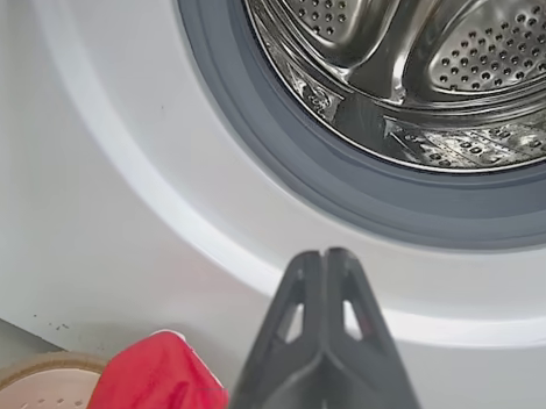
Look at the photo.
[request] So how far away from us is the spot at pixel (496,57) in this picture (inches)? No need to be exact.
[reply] Roughly 27 inches.
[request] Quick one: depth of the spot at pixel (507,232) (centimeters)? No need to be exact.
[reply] Roughly 37 centimeters.
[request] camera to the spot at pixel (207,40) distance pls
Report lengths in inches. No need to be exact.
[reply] Roughly 14 inches.
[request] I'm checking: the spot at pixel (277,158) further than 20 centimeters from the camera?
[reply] Yes.
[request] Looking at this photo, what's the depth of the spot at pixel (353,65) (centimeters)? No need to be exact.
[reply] Roughly 75 centimeters.
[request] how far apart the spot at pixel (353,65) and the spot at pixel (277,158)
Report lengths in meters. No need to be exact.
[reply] Roughly 0.40 meters.
